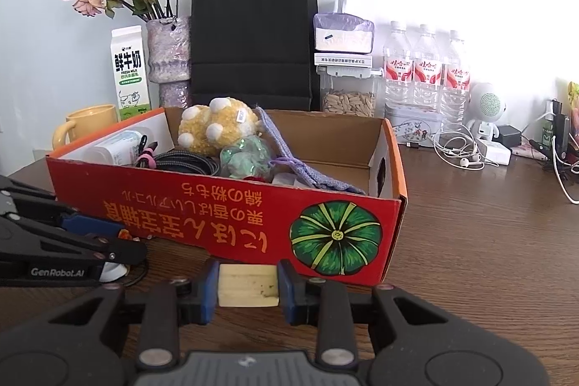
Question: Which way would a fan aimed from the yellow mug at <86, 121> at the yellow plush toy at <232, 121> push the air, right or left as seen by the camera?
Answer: Right.

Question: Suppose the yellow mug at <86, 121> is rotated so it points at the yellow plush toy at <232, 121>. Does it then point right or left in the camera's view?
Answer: Right.

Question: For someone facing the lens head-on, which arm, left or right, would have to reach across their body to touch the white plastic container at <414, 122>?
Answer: Right.

